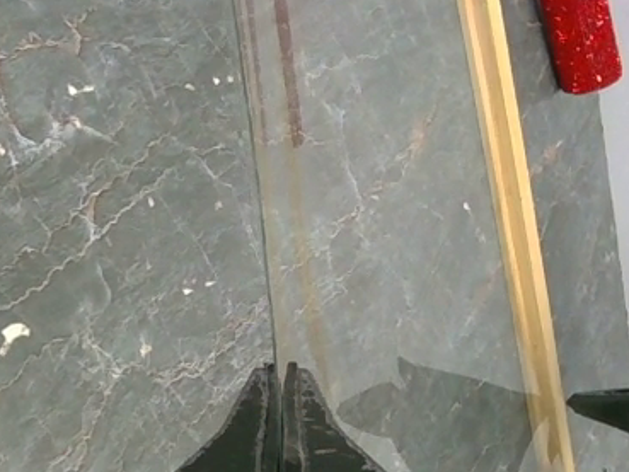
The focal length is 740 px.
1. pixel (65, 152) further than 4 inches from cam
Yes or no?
yes
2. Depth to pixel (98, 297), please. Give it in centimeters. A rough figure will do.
23 centimeters
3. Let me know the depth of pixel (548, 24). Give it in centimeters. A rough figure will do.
49 centimeters
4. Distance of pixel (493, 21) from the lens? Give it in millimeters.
425 millimeters
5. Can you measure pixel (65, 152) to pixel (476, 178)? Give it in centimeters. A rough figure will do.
26 centimeters
